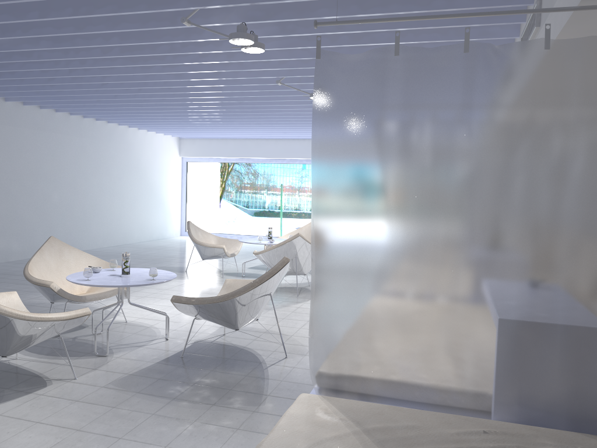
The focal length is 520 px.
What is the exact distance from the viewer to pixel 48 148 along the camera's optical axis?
8.73 metres

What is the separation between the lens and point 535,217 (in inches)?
79.2

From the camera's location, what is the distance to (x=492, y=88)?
2035mm

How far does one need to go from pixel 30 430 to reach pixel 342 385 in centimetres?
162

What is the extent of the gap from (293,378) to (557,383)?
181 centimetres

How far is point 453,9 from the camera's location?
11.0 feet

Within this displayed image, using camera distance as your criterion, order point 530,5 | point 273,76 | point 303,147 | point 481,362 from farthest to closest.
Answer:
point 303,147, point 273,76, point 530,5, point 481,362

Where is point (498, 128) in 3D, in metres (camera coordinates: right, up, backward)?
(0.78, 0.38, -2.03)

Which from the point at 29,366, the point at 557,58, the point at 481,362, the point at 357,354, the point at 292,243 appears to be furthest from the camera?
the point at 292,243

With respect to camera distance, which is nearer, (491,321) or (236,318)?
(491,321)

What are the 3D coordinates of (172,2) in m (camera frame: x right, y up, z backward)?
(-0.86, 1.51, -3.52)

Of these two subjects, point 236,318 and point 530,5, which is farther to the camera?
point 236,318

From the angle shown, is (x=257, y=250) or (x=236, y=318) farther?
(x=257, y=250)

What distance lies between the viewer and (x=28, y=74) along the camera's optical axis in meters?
6.01

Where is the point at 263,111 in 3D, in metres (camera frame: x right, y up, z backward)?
(-0.56, 1.78, -8.17)

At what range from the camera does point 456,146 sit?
6.87 feet

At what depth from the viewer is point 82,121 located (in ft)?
31.2

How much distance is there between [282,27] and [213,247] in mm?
3736

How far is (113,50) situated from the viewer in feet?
16.0

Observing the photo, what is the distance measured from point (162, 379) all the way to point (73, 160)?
7116 millimetres

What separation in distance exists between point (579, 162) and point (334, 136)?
3.16ft

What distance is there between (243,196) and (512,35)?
1101 centimetres

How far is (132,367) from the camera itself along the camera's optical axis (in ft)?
11.6
